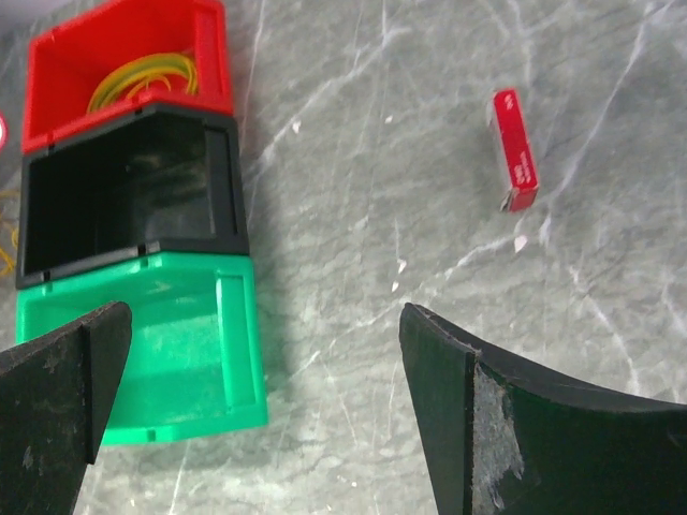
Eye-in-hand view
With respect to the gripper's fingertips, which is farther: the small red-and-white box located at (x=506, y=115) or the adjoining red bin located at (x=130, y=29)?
the adjoining red bin
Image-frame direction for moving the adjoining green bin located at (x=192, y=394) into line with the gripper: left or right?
right
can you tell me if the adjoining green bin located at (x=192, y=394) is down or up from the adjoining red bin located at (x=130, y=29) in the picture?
down
